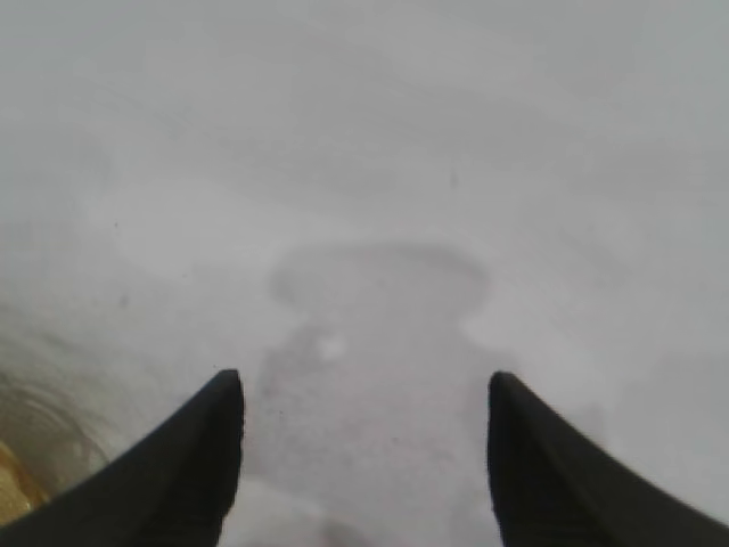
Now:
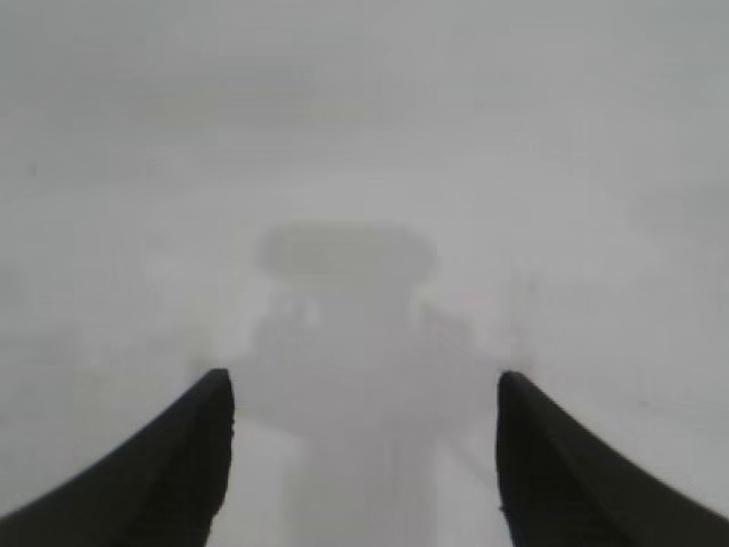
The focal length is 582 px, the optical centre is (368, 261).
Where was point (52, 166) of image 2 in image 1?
[473, 181]
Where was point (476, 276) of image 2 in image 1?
out of view
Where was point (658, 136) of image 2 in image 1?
out of view
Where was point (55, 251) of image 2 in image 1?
[441, 278]
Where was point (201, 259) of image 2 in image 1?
[607, 356]
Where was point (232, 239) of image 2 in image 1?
[654, 348]
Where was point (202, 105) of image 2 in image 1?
[673, 174]
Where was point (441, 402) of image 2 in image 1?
out of view
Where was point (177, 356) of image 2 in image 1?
hidden
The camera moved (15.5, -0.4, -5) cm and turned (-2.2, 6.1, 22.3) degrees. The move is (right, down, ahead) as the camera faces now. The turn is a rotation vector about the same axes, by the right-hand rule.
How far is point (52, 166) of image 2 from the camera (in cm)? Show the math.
In image 1: (473, 181)
Lens distortion: small
With the camera's turn undone = (473, 181) rotated by (2.2, -6.1, -22.3) degrees = (370, 138)
Parallax in x = 370 − 52 = 318 px
Pixels from centre = 370 − 368 = 2 px
Depth = (focal length × move right − pixels from centre × move ahead) ÷ parallax = (582 × 15.5 − 2 × (-5)) ÷ 318 = (9021 − (-10)) ÷ 318 = 9031 ÷ 318 = 28.4 cm
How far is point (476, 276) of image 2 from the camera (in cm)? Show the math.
In image 1: out of view, so can't triangulate
Estimated depth ≈ 29.1 cm
